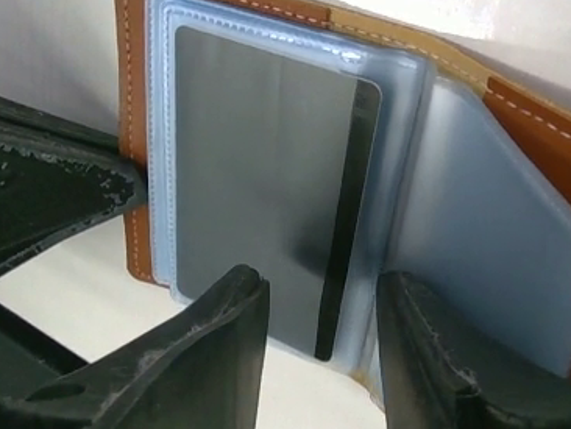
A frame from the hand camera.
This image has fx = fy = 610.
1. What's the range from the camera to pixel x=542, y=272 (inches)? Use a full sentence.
Looking through the camera, pixel x=542, y=272 is about 5 in away.
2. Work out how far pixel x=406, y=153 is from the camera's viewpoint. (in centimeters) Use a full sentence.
The camera sees pixel x=406, y=153 at a depth of 13 cm.
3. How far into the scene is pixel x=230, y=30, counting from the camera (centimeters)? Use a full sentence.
Measured from the camera, pixel x=230, y=30 is 14 cm away.
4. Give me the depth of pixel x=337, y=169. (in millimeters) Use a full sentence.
Looking through the camera, pixel x=337, y=169 is about 142 mm away.
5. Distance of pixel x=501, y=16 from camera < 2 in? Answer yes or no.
no
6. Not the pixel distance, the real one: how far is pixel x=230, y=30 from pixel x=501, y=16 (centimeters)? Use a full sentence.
The estimated distance from pixel x=501, y=16 to pixel x=230, y=30 is 6 cm.
